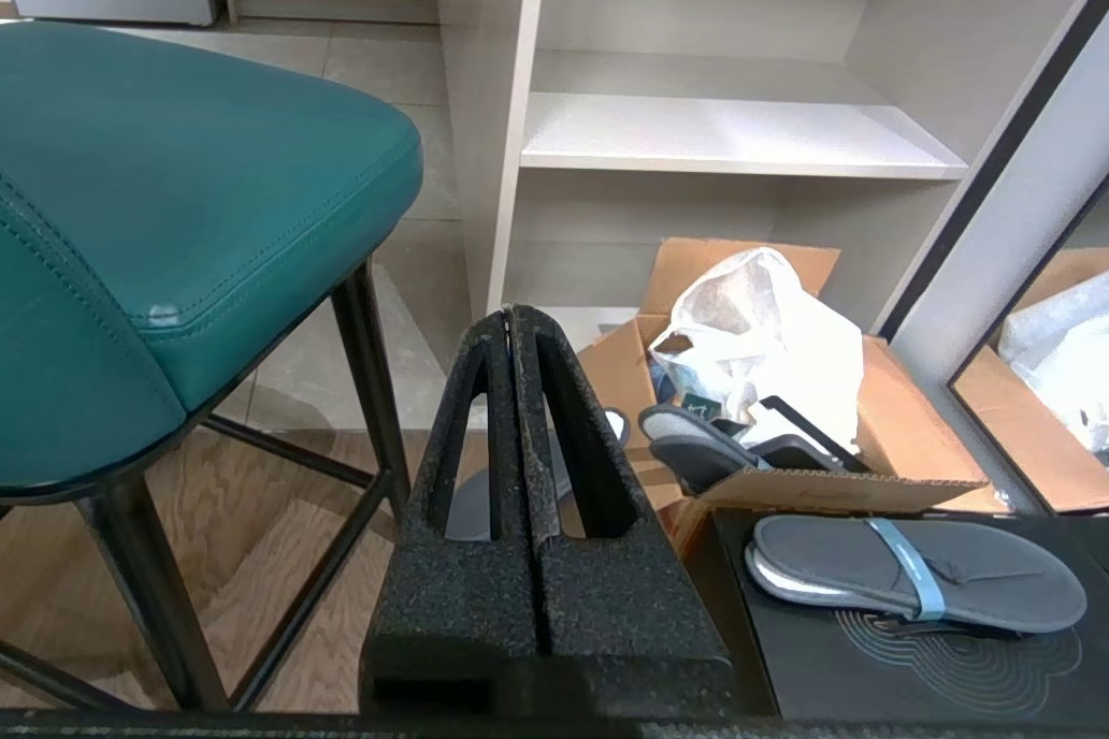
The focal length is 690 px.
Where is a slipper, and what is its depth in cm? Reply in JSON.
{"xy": [919, 573], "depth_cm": 60.4}
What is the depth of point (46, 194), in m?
0.396
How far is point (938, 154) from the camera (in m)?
0.841
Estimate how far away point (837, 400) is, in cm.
81.8
